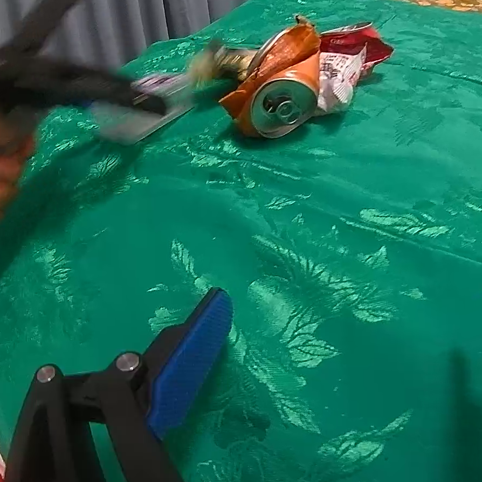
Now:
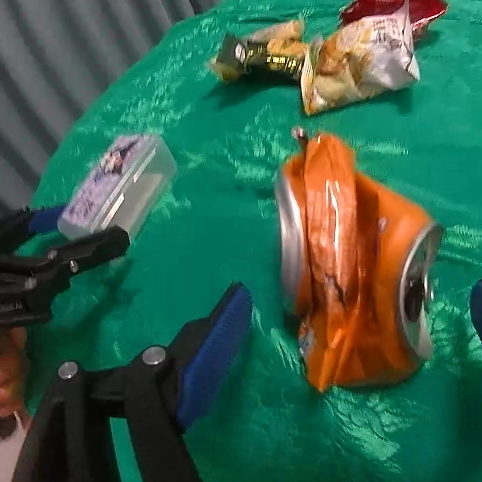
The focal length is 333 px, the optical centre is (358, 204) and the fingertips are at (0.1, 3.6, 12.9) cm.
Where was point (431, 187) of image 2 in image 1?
[352, 180]
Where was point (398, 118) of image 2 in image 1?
[333, 132]
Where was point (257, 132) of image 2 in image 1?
[214, 133]
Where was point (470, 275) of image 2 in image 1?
[377, 242]
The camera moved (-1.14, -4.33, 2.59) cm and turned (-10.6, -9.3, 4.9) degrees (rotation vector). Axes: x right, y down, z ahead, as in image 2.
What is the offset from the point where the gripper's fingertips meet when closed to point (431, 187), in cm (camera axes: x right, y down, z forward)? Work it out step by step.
Same point in image 1: (352, 180)
Lens distortion: small
With the camera's turn undone = (352, 180) rotated by (10.6, 9.3, -4.9) degrees = (402, 114)
Parallax in y = 114 - 187 = -73 px
Pixels from centre = 114 - 204 = -90 px
Depth = (focal length * move down - pixels from centre * move ahead) / parallax = (333 * (-4.33) - (-90) * 2.59) / (-73) = (-1441.89 - (-233.1)) / (-73) = -1208.79 / (-73) = 16.6 cm
Right of the camera = (x - centre x) * depth / focal length = (431 - 358) * 16.6 / 333 = 3.6 cm
Down from the camera = (y - centre y) * depth / focal length = (187 - 204) * 16.6 / 333 = -0.8 cm
From the fingertips = (right, down, depth) - fingertips = (3.6, -0.8, 16.6) - (0.1, 3.6, 12.9) = (3.5, -4.4, 3.7) cm
Is that point where the fingertips would close? no
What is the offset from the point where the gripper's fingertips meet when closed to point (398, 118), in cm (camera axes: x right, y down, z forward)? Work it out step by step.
Same point in image 1: (333, 132)
Lens distortion: small
With the camera's turn undone = (333, 132) rotated by (10.6, 9.3, -4.9) degrees = (378, 64)
Parallax in y = 64 - 118 = -54 px
Pixels from centre = 64 - 204 = -140 px
Depth = (focal length * move down - pixels from centre * move ahead) / parallax = (333 * (-4.33) - (-140) * 2.59) / (-54) = (-1441.89 - (-362.6)) / (-54) = -1079.29 / (-54) = 20.0 cm
Right of the camera = (x - centre x) * depth / focal length = (398 - 358) * 20.0 / 333 = 2.4 cm
Down from the camera = (y - centre y) * depth / focal length = (118 - 204) * 20.0 / 333 = -5.2 cm
From the fingertips = (right, down, depth) - fingertips = (2.4, -5.2, 20.0) - (0.1, 3.6, 12.9) = (2.3, -8.8, 7.1) cm
Is that point where the fingertips would close? no
